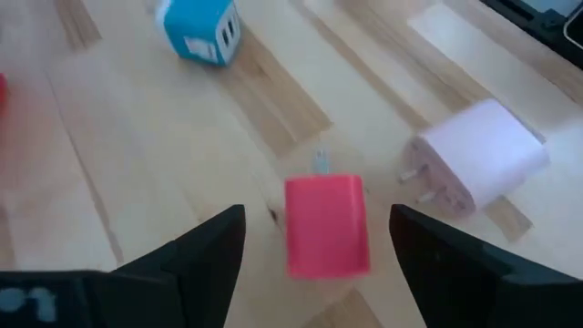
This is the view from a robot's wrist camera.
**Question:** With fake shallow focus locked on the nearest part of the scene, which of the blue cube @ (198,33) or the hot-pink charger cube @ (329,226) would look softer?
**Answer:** the blue cube

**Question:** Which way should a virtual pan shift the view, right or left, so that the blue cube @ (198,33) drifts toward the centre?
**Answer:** left

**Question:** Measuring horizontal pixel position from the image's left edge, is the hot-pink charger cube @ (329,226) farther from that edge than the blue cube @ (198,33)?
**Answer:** yes

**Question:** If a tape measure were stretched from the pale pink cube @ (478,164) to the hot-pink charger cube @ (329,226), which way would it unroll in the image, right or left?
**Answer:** left

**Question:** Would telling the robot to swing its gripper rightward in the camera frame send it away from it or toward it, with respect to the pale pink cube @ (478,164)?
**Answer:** toward it

